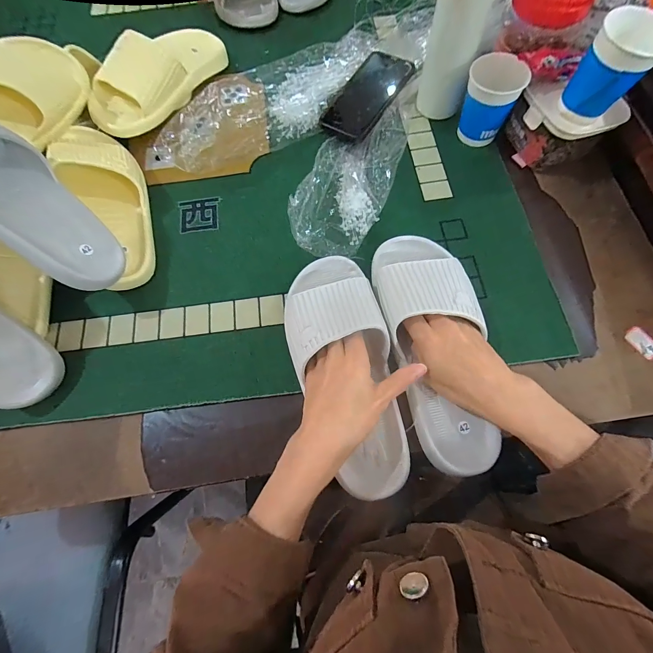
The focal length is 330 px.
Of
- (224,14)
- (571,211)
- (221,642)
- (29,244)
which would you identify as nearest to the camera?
(221,642)

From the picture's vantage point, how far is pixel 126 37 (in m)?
0.455

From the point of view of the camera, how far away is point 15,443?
35.1 centimetres

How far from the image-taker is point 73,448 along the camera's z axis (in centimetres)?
35.0

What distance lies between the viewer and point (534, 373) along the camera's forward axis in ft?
1.197

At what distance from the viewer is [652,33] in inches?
13.19

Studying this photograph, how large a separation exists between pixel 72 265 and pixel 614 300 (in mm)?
612

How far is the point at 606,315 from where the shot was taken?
0.384 m

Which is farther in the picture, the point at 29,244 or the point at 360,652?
the point at 29,244

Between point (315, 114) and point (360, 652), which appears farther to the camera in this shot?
point (315, 114)

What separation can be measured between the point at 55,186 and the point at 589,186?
66.7 cm

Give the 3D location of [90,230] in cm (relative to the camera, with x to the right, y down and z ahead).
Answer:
(-26.7, -10.7, 37.3)

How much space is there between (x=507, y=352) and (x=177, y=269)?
0.421 m

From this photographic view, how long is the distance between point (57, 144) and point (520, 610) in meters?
0.642

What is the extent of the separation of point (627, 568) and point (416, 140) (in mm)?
530

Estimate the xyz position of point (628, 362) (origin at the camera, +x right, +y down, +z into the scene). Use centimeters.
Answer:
(33.8, 4.2, 36.4)

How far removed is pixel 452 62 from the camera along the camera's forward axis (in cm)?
42.0

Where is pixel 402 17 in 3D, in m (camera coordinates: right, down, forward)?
(0.126, -0.512, 0.558)

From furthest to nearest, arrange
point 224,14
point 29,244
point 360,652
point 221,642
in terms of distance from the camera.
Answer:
point 224,14
point 29,244
point 221,642
point 360,652

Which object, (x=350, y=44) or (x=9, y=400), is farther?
(x=350, y=44)

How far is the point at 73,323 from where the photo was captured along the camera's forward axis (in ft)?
1.329

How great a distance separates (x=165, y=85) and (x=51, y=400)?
44.6 centimetres

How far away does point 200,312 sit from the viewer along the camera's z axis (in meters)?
0.405
